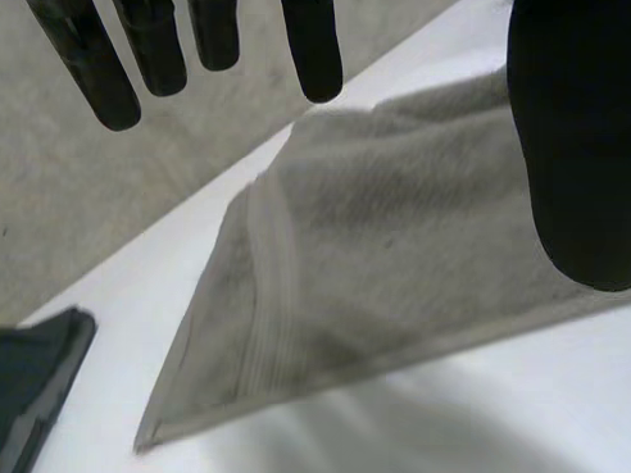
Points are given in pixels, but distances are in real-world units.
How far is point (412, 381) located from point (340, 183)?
150 millimetres

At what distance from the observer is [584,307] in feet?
0.669

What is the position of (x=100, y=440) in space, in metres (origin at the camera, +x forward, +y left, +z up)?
(0.303, 0.130, -0.123)

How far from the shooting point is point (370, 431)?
210 millimetres

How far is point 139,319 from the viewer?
1.385 feet

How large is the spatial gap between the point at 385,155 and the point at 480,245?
94 mm

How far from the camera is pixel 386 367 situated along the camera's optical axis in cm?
23.2

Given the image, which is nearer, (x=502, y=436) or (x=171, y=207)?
(x=502, y=436)

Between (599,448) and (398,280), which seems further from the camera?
(398,280)

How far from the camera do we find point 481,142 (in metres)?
0.304

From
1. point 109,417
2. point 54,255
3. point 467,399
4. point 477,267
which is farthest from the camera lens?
point 54,255

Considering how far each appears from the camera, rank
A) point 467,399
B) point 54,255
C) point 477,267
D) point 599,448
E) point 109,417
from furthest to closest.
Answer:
point 54,255 → point 109,417 → point 477,267 → point 467,399 → point 599,448

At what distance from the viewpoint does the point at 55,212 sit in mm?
624

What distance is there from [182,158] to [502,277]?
1.793ft

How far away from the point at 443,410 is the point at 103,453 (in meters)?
0.204

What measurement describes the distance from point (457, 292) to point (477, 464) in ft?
0.288

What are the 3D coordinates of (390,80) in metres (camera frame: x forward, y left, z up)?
(0.671, -0.100, 0.210)

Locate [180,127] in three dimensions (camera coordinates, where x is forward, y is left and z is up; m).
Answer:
(0.685, 0.186, 0.150)

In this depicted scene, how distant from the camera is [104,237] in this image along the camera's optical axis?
65.8cm

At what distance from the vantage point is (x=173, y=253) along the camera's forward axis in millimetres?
523

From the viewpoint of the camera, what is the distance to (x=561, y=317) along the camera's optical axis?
0.206 m

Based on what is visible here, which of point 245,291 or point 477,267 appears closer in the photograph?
point 477,267

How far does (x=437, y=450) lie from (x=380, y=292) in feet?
0.328
